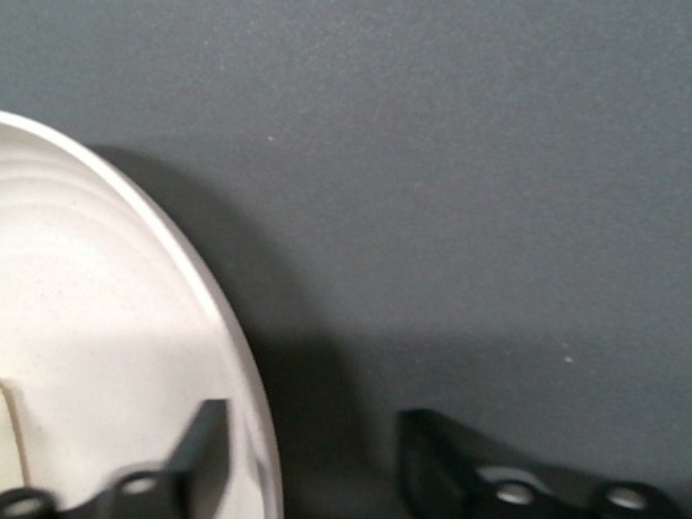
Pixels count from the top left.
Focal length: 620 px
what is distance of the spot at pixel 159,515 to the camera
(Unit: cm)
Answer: ~11.6 cm
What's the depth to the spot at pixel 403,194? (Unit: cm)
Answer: ~14.9 cm
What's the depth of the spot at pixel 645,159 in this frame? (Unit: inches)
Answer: ~5.1 in
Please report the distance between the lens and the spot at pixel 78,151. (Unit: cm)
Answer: ~15.6 cm
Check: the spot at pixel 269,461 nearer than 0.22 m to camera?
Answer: yes
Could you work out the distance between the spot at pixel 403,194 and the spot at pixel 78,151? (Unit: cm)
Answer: ~8.4 cm
